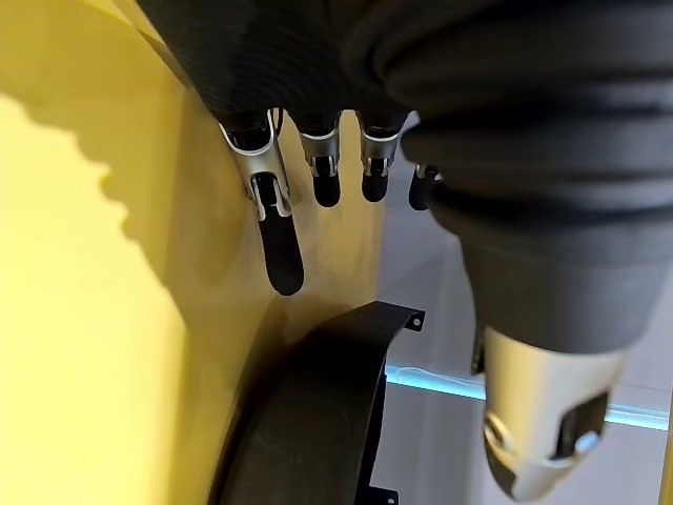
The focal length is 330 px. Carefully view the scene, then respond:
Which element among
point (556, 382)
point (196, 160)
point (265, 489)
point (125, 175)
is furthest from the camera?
point (265, 489)

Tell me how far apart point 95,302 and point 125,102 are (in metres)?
0.053

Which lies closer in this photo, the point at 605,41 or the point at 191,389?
the point at 605,41

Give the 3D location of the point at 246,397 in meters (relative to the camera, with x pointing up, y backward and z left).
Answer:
(-0.060, -0.156, 0.046)

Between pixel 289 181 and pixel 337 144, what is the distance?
4.2 cm

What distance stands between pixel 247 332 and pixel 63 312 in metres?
0.078

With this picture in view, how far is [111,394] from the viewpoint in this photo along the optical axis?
0.309ft

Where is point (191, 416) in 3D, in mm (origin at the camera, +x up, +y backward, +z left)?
(-55, -125, 58)

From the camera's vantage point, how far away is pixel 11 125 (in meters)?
0.064

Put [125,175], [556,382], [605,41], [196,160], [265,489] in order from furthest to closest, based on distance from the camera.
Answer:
[265,489] → [196,160] → [125,175] → [556,382] → [605,41]

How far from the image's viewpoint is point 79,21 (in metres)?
0.073

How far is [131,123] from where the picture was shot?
0.088 m

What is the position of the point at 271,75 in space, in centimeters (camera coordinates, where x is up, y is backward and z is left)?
(4.5, -7.6, 1.7)

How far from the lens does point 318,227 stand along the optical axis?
22.0cm

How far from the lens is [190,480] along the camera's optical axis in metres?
0.129

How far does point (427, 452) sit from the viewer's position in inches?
23.78

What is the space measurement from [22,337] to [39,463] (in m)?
0.033

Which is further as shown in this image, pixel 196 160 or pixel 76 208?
pixel 196 160

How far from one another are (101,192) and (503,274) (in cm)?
9.5

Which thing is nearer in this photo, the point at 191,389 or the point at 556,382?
the point at 556,382

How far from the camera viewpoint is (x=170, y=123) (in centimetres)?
9.9

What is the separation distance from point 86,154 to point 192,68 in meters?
0.032

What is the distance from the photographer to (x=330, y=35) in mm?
61
